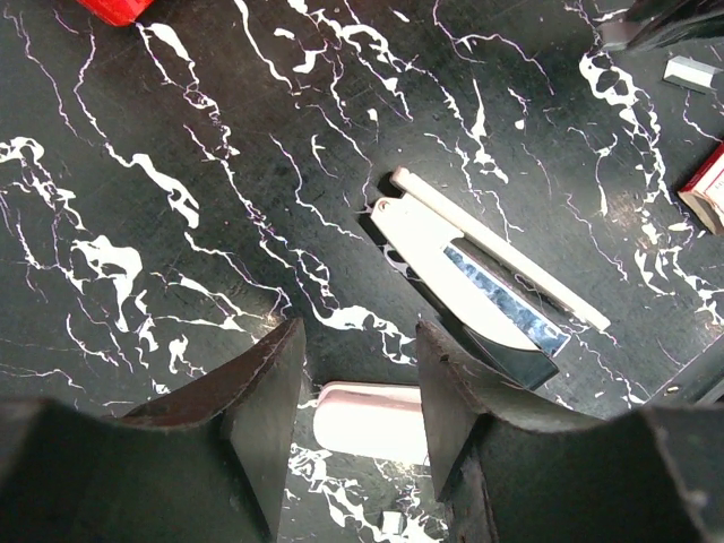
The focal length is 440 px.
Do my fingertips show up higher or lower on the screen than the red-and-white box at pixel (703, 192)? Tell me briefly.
The fingertips are lower in the image.
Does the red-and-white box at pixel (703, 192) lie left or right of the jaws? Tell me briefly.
Right, as far as I can tell.
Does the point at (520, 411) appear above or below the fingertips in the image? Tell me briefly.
In the image, the point at (520, 411) is below the fingertips.
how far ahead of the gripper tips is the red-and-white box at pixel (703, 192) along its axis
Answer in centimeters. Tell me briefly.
Roughly 13.3 centimeters ahead of the tips.
